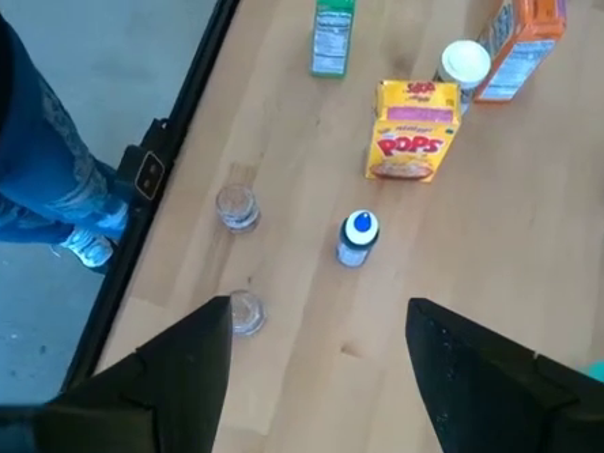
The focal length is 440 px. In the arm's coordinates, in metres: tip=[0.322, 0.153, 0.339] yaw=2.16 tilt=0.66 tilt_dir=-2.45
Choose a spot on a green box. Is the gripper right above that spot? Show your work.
Green box: at (325, 45)
Spot straight below the gripper: (320, 360)
Offset right in the picture: about 0.012 m
Offset up in the picture: about 0.326 m
Picture right, in the arm's axes = (cos(yaw), sin(yaw)) = (cos(2.16), sin(2.16)) = (-0.556, 0.831)
Picture up, in the arm's axes = (-sin(yaw), cos(yaw)) = (-0.831, -0.556)
Move = offset right * picture right + offset up * picture up = 0.012 * (-0.556, 0.831) + 0.326 * (-0.831, -0.556) = (-0.278, -0.171) m
Goal = tip + move = (0.322, 0.153) + (-0.278, -0.171) = (0.044, -0.018) m
Length of the move = sqrt((-0.278)^2 + (-0.171)^2) = 0.326 m
Lined up (within 0.02 m)? 0.326 >= 0.02, so no
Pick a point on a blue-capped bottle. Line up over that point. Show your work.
Blue-capped bottle: at (358, 233)
Spot straight below the gripper: (320, 360)
Offset right in the picture: about 0.034 m
Offset up in the picture: about 0.103 m
Picture right, in the arm's axes = (cos(yaw), sin(yaw)) = (cos(2.16), sin(2.16)) = (-0.556, 0.831)
Picture up, in the arm's axes = (-sin(yaw), cos(yaw)) = (-0.831, -0.556)
Move = offset right * picture right + offset up * picture up = 0.034 * (-0.556, 0.831) + 0.103 * (-0.831, -0.556) = (-0.104, -0.029) m
Goal = tip + move = (0.322, 0.153) + (-0.104, -0.029) = (0.218, 0.124) m
Length of the move = sqrt((-0.104)^2 + (-0.029)^2) = 0.108 m
Lined up to begin with (within 0.02 m)? 0.108 >= 0.02, so no
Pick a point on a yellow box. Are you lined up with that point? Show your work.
Yellow box: at (415, 128)
Spot straight below the gripper: (320, 360)
Offset right in the picture: about 0.088 m
Offset up in the picture: about 0.194 m
Picture right, in the arm's axes = (cos(yaw), sin(yaw)) = (cos(2.16), sin(2.16)) = (-0.556, 0.831)
Picture up, in the arm's axes = (-sin(yaw), cos(yaw)) = (-0.831, -0.556)
Move = offset right * picture right + offset up * picture up = 0.088 * (-0.556, 0.831) + 0.194 * (-0.831, -0.556) = (-0.210, -0.035) m
Goal = tip + move = (0.322, 0.153) + (-0.210, -0.035) = (0.112, 0.118) m
Length of the move = sqrt((-0.210)^2 + (-0.035)^2) = 0.213 m
Lined up (within 0.02 m)? 0.213 >= 0.02, so no
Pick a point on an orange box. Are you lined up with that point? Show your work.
Orange box: at (524, 29)
Spot straight below the gripper: (320, 360)
Offset right in the picture: about 0.192 m
Offset up in the picture: about 0.287 m
Picture right, in the arm's axes = (cos(yaw), sin(yaw)) = (cos(2.16), sin(2.16)) = (-0.556, 0.831)
Picture up, in the arm's axes = (-sin(yaw), cos(yaw)) = (-0.831, -0.556)
Move = offset right * picture right + offset up * picture up = 0.192 * (-0.556, 0.831) + 0.287 * (-0.831, -0.556) = (-0.345, 0.000) m
Goal = tip + move = (0.322, 0.153) + (-0.345, 0.000) = (-0.023, 0.153) m
Length of the move = sqrt((-0.345)^2 + 0.000^2) = 0.345 m
Lined up (within 0.02 m)? 0.345 >= 0.02, so no
